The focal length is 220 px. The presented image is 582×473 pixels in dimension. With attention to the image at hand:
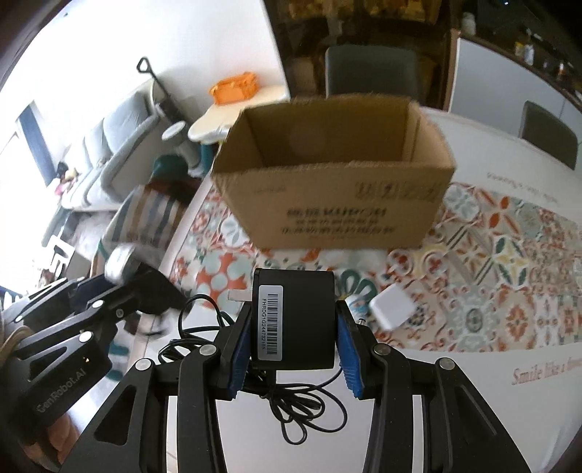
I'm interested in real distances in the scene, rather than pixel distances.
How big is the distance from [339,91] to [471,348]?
895 millimetres

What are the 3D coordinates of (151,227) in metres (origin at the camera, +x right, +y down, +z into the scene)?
(-0.316, -0.051, 0.421)

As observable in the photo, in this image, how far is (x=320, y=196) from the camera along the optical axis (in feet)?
0.666

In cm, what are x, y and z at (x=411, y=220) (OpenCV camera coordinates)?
(12.6, -3.3, 21.8)

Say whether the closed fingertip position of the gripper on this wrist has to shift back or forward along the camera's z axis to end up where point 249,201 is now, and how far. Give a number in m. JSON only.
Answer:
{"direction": "forward", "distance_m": 0.092}

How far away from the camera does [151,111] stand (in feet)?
4.512

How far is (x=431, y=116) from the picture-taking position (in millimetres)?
428

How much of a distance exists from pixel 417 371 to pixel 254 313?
0.077 m

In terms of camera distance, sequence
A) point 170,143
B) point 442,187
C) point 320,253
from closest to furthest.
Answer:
point 442,187, point 320,253, point 170,143

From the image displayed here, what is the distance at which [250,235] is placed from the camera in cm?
28.8

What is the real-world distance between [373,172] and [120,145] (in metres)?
2.447

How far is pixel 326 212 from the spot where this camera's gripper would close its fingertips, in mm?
126

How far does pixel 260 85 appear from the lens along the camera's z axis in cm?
127.9

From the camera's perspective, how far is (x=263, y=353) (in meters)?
0.098

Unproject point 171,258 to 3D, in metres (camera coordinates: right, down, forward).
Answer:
(-0.221, 0.014, 0.360)

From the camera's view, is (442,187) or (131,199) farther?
(131,199)

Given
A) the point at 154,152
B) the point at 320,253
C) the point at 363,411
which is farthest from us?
the point at 154,152

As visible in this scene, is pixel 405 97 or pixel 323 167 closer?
pixel 323 167

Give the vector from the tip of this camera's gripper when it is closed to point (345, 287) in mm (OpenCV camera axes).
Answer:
(64, 11, 151)

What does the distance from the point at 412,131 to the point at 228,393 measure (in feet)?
1.071

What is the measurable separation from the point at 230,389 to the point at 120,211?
469 mm

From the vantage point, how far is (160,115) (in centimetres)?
137.4

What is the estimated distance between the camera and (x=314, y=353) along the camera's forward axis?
0.098 meters

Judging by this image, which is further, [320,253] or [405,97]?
[405,97]

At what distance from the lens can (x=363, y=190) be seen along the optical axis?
0.189 metres

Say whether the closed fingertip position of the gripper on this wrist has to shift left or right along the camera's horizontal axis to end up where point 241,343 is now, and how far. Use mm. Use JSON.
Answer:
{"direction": "left", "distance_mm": 23}

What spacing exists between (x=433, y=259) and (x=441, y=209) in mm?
96
